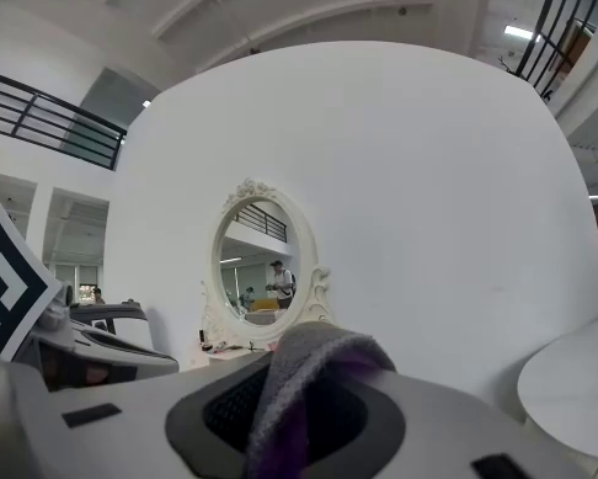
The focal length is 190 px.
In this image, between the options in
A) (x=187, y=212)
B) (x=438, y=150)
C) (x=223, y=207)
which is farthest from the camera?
(x=187, y=212)

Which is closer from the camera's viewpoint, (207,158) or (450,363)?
(450,363)

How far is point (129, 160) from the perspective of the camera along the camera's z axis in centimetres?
163.2

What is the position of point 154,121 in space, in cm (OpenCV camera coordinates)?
(-154.2, -135.2, 157.1)

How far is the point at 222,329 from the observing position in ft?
2.51

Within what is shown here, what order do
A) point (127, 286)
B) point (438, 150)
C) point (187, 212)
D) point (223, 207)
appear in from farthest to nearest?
1. point (127, 286)
2. point (187, 212)
3. point (223, 207)
4. point (438, 150)

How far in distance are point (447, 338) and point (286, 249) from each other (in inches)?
27.50

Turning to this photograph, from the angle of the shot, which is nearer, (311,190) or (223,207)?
(311,190)

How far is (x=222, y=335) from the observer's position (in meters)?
0.76

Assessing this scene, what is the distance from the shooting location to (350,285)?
0.65 m

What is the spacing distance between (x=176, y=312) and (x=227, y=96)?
4.827 feet

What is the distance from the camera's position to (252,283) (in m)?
0.81

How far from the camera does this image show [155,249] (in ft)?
3.59

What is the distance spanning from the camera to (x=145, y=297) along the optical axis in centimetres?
108.2

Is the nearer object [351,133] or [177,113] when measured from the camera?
[351,133]

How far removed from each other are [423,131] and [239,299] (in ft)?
3.57

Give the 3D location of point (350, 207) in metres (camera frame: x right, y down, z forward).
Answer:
(0.192, -0.122, 0.694)

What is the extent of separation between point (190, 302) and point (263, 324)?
49.4 centimetres

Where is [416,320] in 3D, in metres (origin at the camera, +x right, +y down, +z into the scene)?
(0.409, 0.268, 0.548)

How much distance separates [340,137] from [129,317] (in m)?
1.36

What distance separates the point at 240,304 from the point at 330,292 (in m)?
0.43

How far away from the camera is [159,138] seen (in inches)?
54.96

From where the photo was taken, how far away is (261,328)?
0.69 meters
